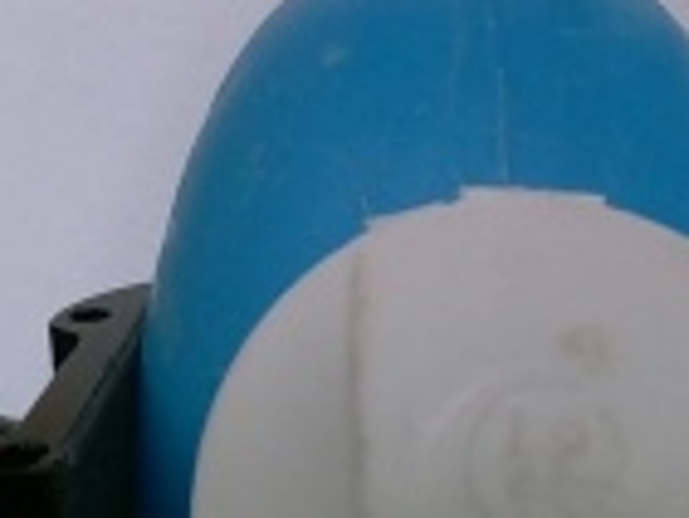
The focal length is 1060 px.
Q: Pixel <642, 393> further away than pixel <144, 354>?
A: No.
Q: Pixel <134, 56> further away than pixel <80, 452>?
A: Yes.
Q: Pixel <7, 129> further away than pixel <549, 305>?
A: Yes.
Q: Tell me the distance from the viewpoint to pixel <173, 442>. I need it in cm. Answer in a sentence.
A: The depth is 8.5 cm.
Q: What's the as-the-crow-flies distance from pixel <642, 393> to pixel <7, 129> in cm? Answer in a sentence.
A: They're about 39.8 cm apart.
